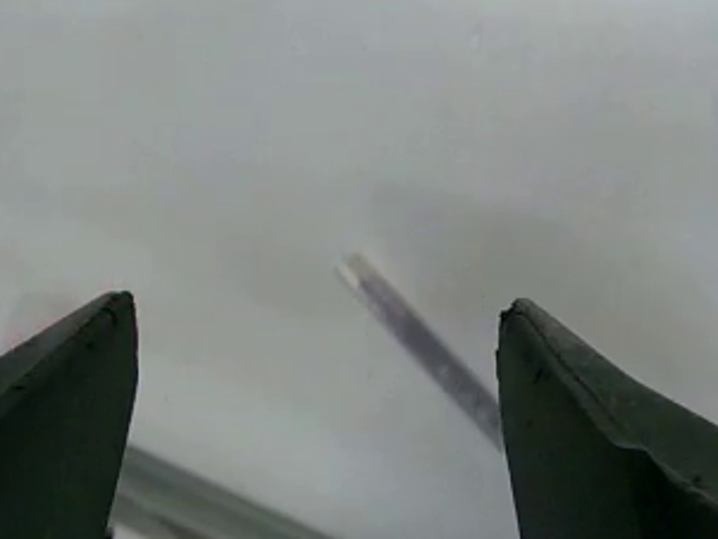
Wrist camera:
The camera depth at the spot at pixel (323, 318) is 468 millimetres.
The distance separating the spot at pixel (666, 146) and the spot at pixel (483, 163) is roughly 77 millimetres.
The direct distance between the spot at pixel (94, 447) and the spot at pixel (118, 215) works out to 425 millimetres.
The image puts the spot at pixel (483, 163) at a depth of 386 millimetres.
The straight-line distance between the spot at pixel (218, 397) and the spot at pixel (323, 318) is 104 millimetres.
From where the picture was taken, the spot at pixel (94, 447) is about 126 millimetres away.
